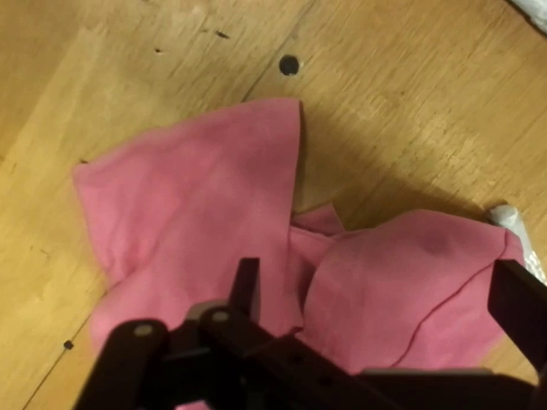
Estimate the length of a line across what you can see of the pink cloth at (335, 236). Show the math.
Physical size ≈ 21.9 cm
Opposite edges: (84, 211), (522, 256)
Apparent size = √((522 − 84)² + (256 − 211)²) = 440 px
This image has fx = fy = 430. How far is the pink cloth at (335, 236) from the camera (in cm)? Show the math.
Depth = focal length × physical size ÷ apparent size = 430 × 21.9 ÷ 440 = 21.4 cm
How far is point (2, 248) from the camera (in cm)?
23.1
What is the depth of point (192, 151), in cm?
21.4
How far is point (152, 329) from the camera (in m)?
0.107
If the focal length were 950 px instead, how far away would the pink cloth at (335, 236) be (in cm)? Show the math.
Depth = focal length × physical size ÷ apparent size = 950 × 21.9 ÷ 440 = 47.3 cm
